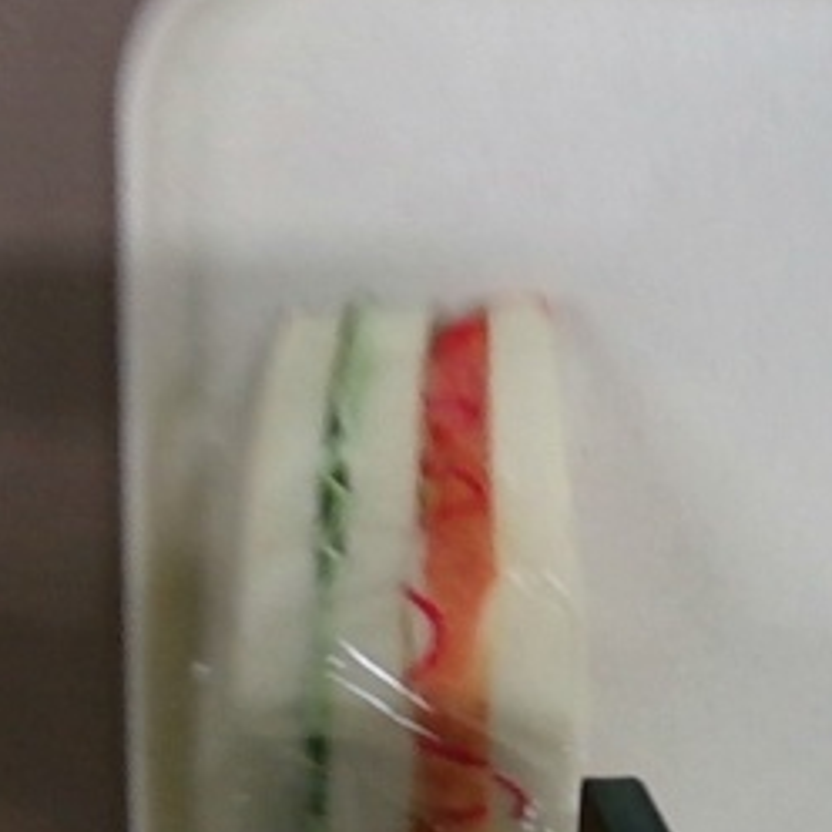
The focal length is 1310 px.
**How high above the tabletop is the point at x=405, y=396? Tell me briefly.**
It's 24 millimeters up.

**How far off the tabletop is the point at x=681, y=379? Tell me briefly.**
It's 0 millimeters up.

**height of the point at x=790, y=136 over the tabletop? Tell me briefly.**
It's 0 millimeters up.

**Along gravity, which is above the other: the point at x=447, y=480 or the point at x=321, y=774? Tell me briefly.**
The point at x=321, y=774 is higher.

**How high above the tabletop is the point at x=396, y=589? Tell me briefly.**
It's 54 millimeters up.

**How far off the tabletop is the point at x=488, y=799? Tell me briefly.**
Its height is 70 millimeters.

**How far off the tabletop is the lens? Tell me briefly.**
The camera is at 232 millimeters.

